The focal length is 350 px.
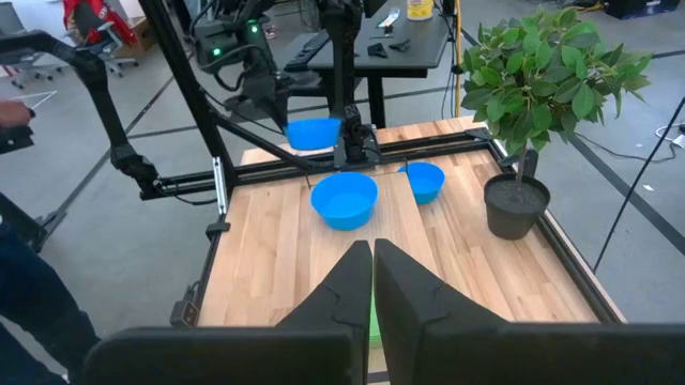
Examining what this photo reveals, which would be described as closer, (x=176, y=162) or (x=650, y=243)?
(x=650, y=243)

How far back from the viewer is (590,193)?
1.872m

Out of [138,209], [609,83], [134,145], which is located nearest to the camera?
[609,83]

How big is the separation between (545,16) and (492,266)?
0.439 m

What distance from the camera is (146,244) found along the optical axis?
2073 millimetres

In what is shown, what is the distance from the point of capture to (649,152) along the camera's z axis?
2033 mm

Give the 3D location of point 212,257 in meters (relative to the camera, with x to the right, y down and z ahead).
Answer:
(-0.295, 0.145, 0.808)

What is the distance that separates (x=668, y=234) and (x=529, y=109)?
5.818 feet

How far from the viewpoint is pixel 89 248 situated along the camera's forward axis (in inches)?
83.74

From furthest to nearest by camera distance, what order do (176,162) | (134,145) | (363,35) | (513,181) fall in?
(134,145), (176,162), (363,35), (513,181)

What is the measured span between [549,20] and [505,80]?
12.2 cm

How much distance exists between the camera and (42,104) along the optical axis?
13.611 feet

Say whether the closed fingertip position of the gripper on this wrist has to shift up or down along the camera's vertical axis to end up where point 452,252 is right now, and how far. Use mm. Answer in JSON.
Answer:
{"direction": "down", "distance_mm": 101}

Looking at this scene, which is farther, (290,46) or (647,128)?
(647,128)

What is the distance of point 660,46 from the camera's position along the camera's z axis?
2945 mm

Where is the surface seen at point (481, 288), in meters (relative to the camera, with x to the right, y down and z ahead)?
(0.266, 0.175, 0.650)

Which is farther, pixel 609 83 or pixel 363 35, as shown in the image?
pixel 363 35

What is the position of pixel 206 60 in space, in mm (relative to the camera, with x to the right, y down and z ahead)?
(-226, -229, 587)

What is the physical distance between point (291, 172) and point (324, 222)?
1.285 feet

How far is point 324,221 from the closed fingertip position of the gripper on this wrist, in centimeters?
52.2

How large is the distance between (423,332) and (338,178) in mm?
579

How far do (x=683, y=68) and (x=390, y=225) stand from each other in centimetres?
340.7

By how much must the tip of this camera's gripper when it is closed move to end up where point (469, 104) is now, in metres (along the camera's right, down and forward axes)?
(0.183, -0.154, 0.407)

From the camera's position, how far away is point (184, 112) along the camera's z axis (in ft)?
10.813

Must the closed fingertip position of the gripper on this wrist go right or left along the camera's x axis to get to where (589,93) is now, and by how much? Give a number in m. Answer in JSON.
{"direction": "right", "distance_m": 0.308}

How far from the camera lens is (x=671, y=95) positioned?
2419 mm

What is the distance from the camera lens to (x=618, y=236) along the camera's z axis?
5.453 ft
